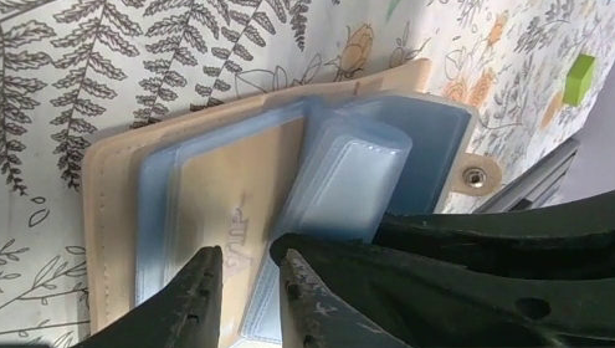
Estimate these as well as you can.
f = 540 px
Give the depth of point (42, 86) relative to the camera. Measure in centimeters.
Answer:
Roughly 10.1 centimeters.
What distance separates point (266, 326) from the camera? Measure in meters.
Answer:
Roughly 0.202 meters.
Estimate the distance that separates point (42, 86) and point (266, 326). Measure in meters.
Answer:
Roughly 0.131 meters.
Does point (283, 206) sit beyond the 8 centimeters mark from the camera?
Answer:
Yes.
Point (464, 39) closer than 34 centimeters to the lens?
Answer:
Yes.
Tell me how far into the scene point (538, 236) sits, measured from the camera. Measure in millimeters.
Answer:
Roughly 171 millimeters.
